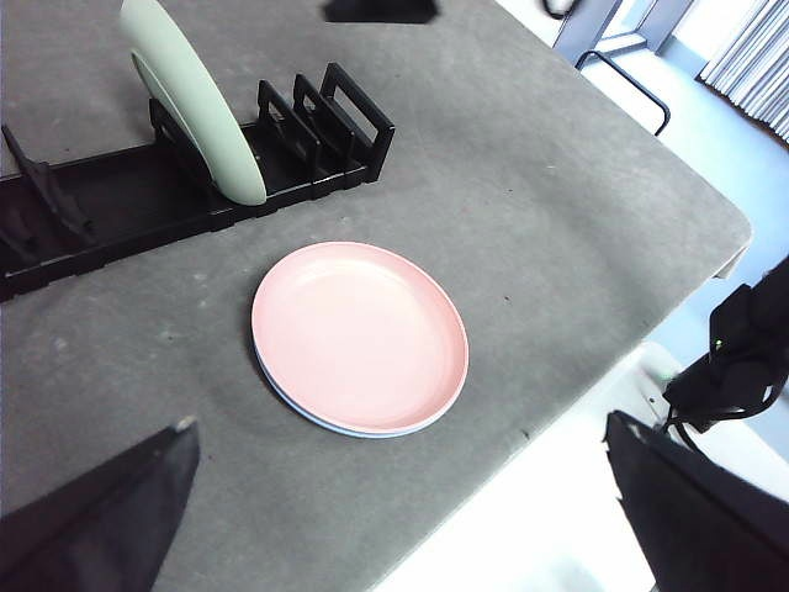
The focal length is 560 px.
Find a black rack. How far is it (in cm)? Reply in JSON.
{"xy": [75, 216], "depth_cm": 50.2}
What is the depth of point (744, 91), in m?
3.123
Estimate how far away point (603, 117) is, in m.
0.948
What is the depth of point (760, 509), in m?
0.081
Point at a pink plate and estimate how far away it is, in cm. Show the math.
Pixel: (360, 338)
Opposite edges: (259, 287), (460, 388)
Span in the image = √((460 - 259)² + (388 - 287)²) = 225 px
Real span ≈ 20.1 cm
Distance from the camera = focal length · real span / span in the image = 560 · 20.1 / 225 = 50.0 cm
